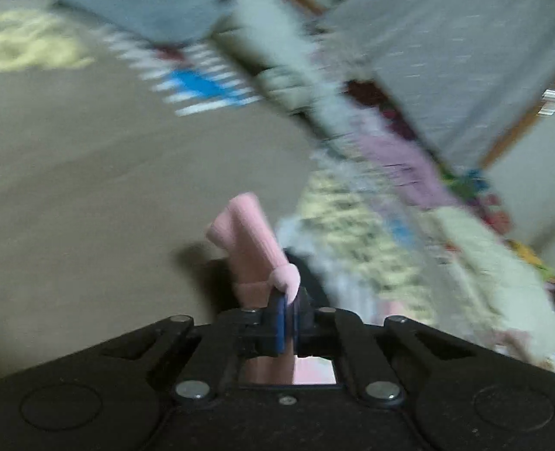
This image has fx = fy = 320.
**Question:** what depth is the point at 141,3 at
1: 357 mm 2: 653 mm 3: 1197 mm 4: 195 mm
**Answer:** 1

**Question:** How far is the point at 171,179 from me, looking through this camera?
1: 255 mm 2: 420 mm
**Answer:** 1

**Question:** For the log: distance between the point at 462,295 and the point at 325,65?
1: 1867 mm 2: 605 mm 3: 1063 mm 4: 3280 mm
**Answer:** 3

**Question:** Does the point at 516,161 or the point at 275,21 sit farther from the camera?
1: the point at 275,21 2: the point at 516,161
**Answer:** 2

